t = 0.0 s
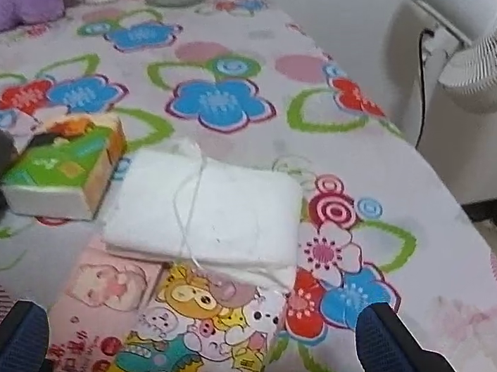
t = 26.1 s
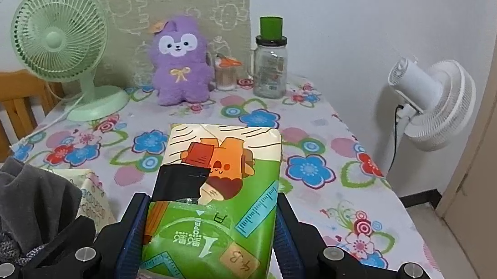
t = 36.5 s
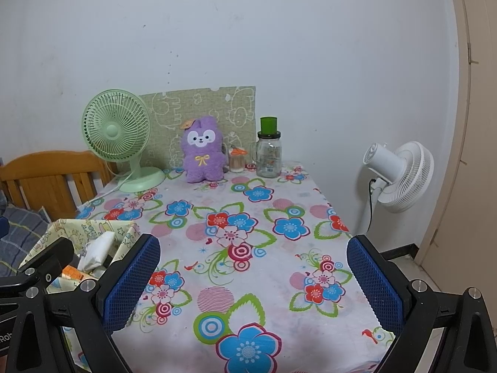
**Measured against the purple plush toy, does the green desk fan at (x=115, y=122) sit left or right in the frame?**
left

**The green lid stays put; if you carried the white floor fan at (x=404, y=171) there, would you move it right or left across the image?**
left

